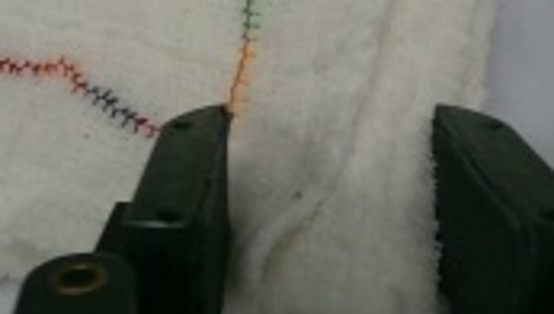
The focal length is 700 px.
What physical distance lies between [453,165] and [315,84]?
2.4 centimetres

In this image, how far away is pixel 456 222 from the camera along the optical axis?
0.08 metres

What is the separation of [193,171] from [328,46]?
0.03m

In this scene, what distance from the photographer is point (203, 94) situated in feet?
0.34

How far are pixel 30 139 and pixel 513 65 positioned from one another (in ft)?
0.27

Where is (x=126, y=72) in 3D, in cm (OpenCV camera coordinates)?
(-2.4, -1.4, 11.0)

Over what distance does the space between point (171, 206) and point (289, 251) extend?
0.077 feet

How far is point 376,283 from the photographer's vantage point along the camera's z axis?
3.50 inches

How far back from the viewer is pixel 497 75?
12.3 cm

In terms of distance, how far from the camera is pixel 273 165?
97mm

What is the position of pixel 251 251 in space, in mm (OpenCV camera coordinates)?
(-3, 12, 93)

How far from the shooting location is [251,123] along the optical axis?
0.327 ft

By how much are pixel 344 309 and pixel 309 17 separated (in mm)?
43

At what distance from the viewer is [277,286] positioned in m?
0.09

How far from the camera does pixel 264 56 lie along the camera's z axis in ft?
0.34

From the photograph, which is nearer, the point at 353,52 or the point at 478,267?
the point at 478,267

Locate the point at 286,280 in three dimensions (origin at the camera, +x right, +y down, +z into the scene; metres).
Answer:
(0.001, 0.016, 0.091)

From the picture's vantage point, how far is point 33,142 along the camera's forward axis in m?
0.11
